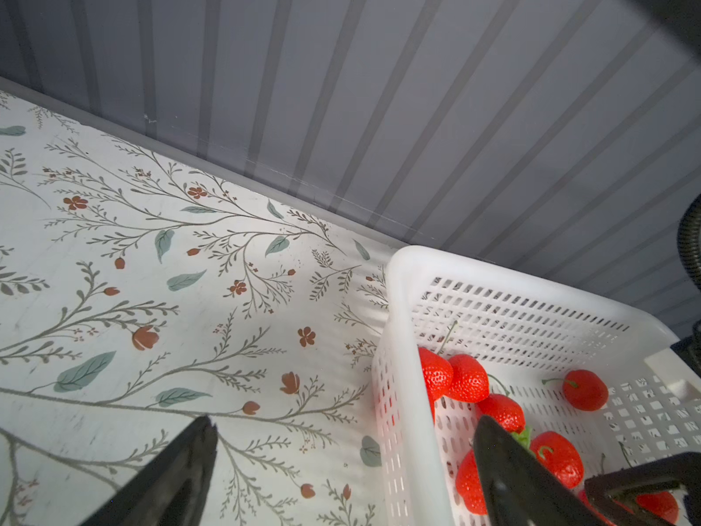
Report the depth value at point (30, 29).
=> 10.5 in.
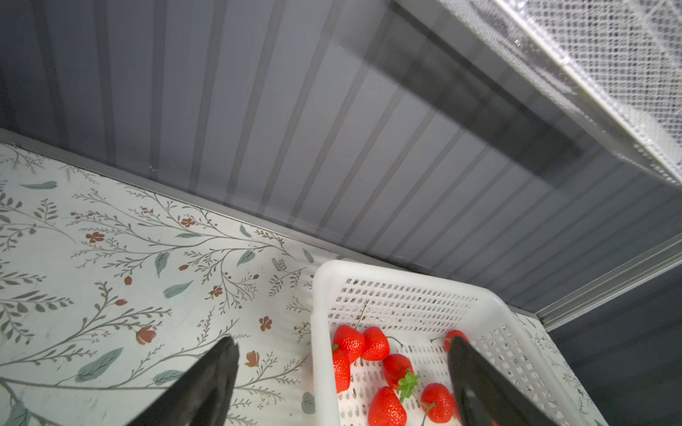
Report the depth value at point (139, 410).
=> 7.8 in.
